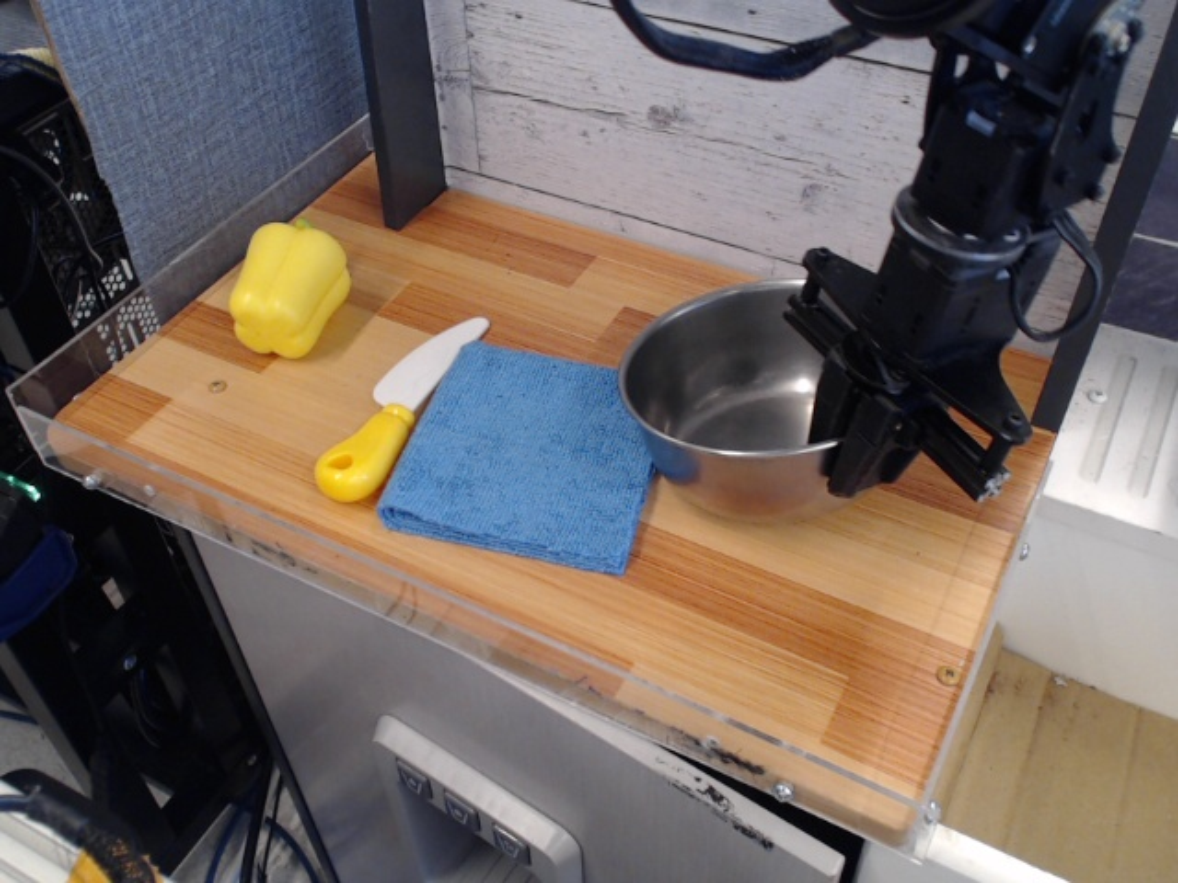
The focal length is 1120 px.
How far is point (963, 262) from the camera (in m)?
0.323
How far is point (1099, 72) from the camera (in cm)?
28.3
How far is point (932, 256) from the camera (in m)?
0.325
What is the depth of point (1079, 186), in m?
0.322
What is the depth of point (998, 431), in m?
0.336
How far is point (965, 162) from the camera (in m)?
0.315
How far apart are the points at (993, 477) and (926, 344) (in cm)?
4.6
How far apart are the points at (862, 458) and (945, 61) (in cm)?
13.2
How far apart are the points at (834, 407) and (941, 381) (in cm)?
4.5
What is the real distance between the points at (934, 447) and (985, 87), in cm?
11.2
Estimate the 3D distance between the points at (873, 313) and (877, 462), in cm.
5.1
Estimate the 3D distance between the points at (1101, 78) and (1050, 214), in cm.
4.4
